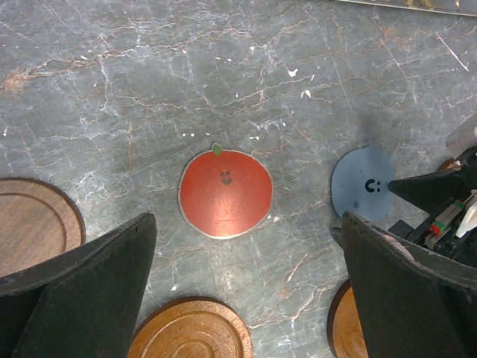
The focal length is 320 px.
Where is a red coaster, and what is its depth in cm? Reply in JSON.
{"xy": [225, 193], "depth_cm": 29.0}
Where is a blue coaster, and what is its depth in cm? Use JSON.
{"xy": [363, 174], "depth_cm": 34.5}
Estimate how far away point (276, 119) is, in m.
0.309
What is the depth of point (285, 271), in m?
0.312
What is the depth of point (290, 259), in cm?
31.4
